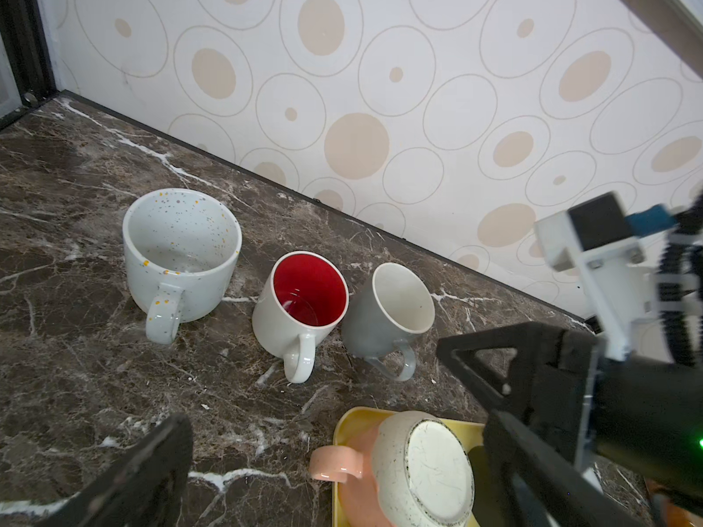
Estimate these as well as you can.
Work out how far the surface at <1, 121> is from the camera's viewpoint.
35.9 centimeters

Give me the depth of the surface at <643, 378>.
15.4 centimeters

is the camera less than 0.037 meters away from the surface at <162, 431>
no

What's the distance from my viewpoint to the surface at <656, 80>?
40.9 centimeters

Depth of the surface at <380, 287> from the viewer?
35.3 centimeters

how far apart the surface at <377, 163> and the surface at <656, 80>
38.0 centimeters

